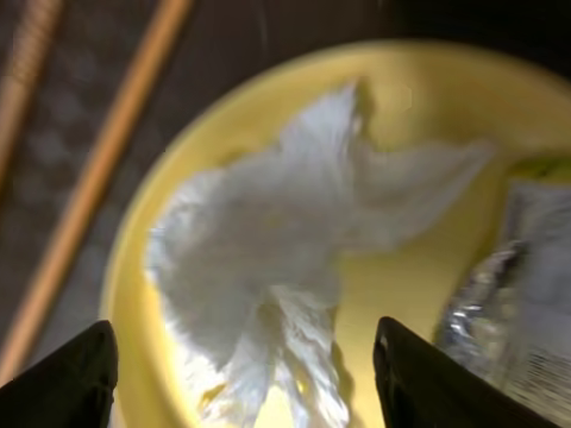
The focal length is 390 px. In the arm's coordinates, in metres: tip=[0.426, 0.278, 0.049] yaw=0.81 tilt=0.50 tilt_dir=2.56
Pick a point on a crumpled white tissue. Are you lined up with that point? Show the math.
Crumpled white tissue: at (270, 238)
Going straight down, the gripper lands at: (251, 315)
Offset right in the picture ≈ 0.008 m
Offset up in the picture ≈ 0.028 m
Picture right, in the arm's axes = (cos(yaw), sin(yaw)) = (cos(0.81), sin(0.81)) = (0.689, 0.724)
Picture up, in the arm's axes = (-sin(yaw), cos(yaw)) = (-0.724, 0.689)
Move = offset right × picture right + offset up × picture up = 0.008 × (0.689, 0.724) + 0.028 × (-0.724, 0.689) = (-0.015, 0.025) m
Target = tip + move = (0.426, 0.278) + (-0.015, 0.025) = (0.411, 0.303) m
Distance to move = √((-0.015)² + 0.025²) = 0.029 m
Lined up (within 0.02 m)? 0.029 ≥ 0.02, so no
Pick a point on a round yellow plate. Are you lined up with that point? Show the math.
Round yellow plate: at (397, 296)
Going straight down, the gripper lands at: (251, 315)
Offset right in the picture ≈ 0.053 m
Offset up in the picture ≈ 0.007 m
Picture right, in the arm's axes = (cos(yaw), sin(yaw)) = (cos(0.81), sin(0.81)) = (0.689, 0.724)
Picture up, in the arm's axes = (-sin(yaw), cos(yaw)) = (-0.724, 0.689)
Move = offset right × picture right + offset up × picture up = 0.053 × (0.689, 0.724) + 0.007 × (-0.724, 0.689) = (0.031, 0.043) m
Target = tip + move = (0.426, 0.278) + (0.031, 0.043) = (0.457, 0.321) m
Distance to move = √(0.031² + 0.043²) = 0.053 m
Lined up (within 0.02 m)? 0.053 ≥ 0.02, so no
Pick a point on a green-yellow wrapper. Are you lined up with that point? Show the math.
Green-yellow wrapper: at (550, 285)
Going straight down, the gripper lands at: (251, 315)
Offset right in the picture ≈ 0.089 m
Offset up in the picture ≈ 0.015 m
Picture right, in the arm's axes = (cos(yaw), sin(yaw)) = (cos(0.81), sin(0.81)) = (0.689, 0.724)
Picture up, in the arm's axes = (-sin(yaw), cos(yaw)) = (-0.724, 0.689)
Move = offset right × picture right + offset up × picture up = 0.089 × (0.689, 0.724) + 0.015 × (-0.724, 0.689) = (0.050, 0.075) m
Target = tip + move = (0.426, 0.278) + (0.050, 0.075) = (0.476, 0.353) m
Distance to move = √(0.050² + 0.075²) = 0.090 m
Lined up (within 0.02 m)? 0.090 ≥ 0.02, so no
